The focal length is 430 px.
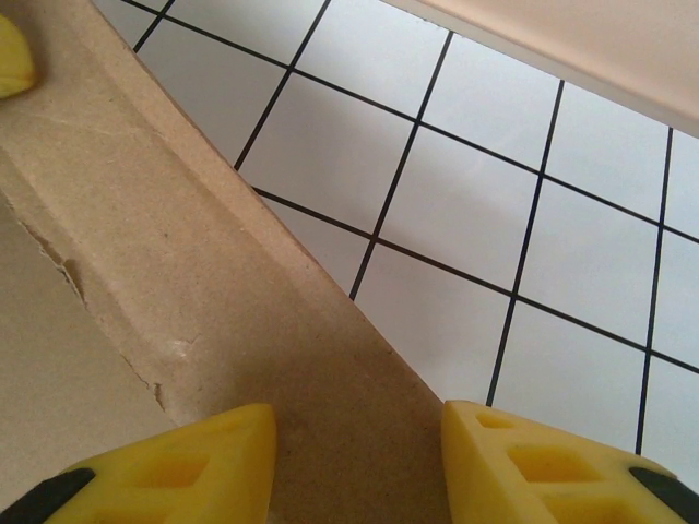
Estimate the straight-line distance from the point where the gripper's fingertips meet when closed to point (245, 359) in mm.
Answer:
28

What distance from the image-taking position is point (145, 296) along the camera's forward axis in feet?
0.315

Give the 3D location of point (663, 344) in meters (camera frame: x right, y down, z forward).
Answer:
(0.213, 0.053, 0.290)

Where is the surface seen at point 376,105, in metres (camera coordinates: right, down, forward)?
(0.020, -0.117, 0.312)

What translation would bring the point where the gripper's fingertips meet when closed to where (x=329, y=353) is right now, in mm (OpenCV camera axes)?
(-6, -15, 2)

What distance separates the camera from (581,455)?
0.066m

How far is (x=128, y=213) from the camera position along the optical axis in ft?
0.328

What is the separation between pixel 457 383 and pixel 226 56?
0.271 m

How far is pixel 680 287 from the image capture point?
30.7 cm

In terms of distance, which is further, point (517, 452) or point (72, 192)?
point (72, 192)

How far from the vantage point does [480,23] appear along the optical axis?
357 mm

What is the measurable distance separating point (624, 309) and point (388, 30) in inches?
10.65

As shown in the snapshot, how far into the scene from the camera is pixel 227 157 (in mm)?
280

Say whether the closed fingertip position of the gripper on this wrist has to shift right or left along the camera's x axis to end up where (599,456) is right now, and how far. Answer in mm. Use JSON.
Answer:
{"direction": "right", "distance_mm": 36}

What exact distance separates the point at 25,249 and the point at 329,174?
18.2cm

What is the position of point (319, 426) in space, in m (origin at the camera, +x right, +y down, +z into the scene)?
(-0.006, 0.034, 0.090)

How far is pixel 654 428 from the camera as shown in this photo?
10.63 inches

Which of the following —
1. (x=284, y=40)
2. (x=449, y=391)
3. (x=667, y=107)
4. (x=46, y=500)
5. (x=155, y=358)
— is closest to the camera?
(x=46, y=500)

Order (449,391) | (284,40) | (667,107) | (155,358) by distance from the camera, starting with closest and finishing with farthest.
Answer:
1. (155,358)
2. (449,391)
3. (284,40)
4. (667,107)

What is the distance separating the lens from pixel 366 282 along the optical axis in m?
0.269

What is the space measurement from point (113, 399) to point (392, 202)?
20.1 cm

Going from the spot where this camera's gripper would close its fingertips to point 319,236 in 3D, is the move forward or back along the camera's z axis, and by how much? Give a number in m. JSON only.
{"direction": "forward", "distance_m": 0.180}

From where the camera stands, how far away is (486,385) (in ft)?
0.857

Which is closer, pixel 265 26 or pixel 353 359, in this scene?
pixel 353 359

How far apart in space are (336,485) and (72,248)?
7.9cm

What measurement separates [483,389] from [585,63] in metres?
0.295
